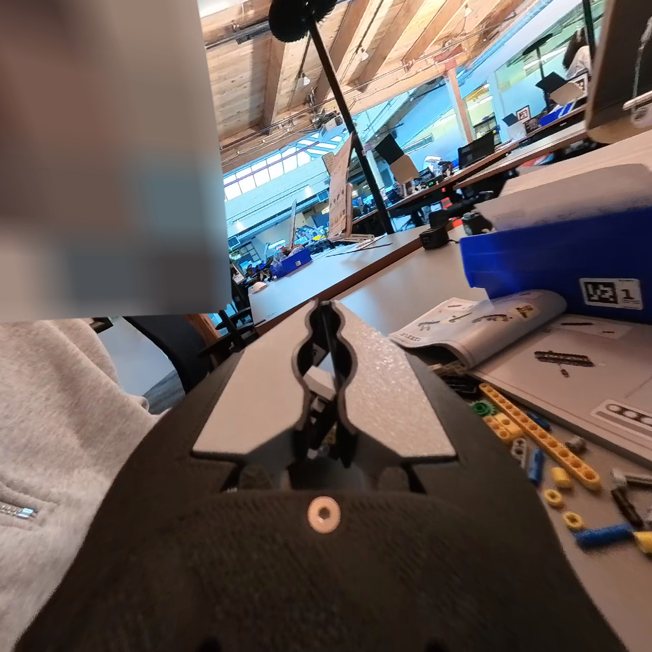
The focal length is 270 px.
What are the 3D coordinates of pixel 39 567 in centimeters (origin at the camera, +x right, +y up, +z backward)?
(-13.6, -11.5, -13.0)

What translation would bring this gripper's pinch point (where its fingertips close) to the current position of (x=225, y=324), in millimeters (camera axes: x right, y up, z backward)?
(-335, -10, -765)

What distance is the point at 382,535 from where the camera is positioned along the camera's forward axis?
0.156 feet

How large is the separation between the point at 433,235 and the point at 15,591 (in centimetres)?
85.6

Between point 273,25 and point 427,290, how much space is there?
1767mm

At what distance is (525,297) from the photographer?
0.953ft

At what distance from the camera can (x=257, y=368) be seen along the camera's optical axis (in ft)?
0.29

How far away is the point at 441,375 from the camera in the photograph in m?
0.29

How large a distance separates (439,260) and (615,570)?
2.051ft

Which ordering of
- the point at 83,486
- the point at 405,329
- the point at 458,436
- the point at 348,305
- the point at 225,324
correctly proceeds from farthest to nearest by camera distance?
the point at 225,324
the point at 348,305
the point at 405,329
the point at 83,486
the point at 458,436

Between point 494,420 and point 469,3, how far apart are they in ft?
24.55

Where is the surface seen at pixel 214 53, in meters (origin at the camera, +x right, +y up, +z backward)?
(-1.345, 3.300, -3.308)

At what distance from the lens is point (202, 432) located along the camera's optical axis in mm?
68

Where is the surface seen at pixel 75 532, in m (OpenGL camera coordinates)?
(-0.140, -0.115, -0.153)

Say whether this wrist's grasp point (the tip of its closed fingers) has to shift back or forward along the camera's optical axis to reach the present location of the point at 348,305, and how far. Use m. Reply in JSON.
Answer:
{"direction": "forward", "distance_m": 0.533}

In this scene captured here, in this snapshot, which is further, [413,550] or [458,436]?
[458,436]

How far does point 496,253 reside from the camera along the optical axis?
12.34 inches

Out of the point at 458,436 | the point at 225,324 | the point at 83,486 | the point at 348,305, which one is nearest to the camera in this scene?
the point at 458,436

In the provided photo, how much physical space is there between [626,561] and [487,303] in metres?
0.28

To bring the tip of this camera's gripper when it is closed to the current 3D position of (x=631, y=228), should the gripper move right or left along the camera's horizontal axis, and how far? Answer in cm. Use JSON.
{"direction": "right", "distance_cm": 22.1}

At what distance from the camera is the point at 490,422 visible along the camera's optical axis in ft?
0.69

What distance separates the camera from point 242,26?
2980 mm

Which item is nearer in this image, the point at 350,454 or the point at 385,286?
the point at 350,454

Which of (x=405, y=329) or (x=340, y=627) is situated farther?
(x=405, y=329)

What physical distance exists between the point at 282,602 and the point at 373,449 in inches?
1.36

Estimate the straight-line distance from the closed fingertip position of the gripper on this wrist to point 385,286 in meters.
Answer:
0.57

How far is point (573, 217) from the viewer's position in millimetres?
232
